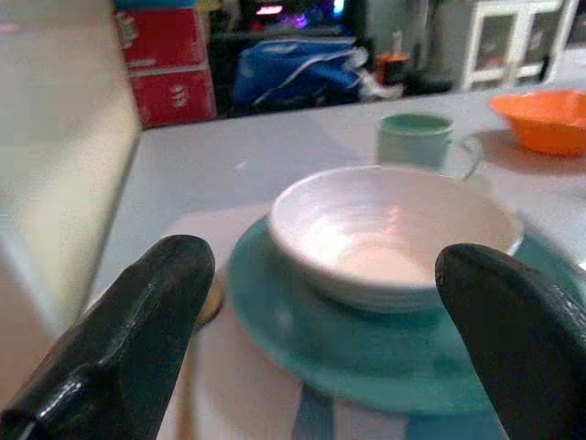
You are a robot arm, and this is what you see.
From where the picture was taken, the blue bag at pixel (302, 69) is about 832 mm away.
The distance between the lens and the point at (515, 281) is 73 mm.
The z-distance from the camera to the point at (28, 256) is 245 mm.
